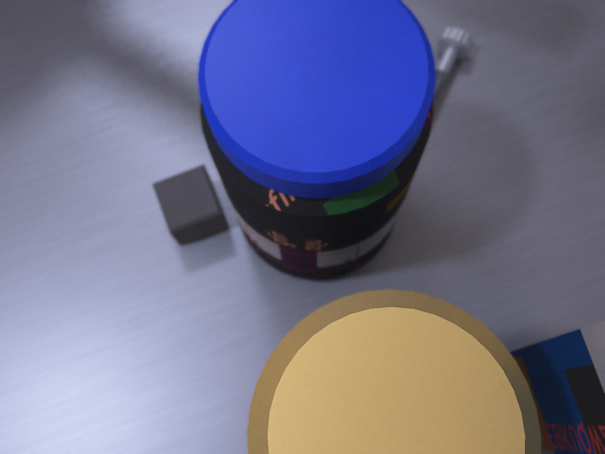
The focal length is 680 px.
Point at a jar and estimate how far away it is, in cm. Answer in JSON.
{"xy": [317, 125], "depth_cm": 15.8}
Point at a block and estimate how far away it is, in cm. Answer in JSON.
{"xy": [190, 205], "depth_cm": 25.0}
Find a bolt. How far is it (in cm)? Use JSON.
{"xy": [451, 51], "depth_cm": 27.6}
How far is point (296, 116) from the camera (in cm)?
15.9
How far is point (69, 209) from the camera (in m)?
0.272
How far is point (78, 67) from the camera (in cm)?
28.9
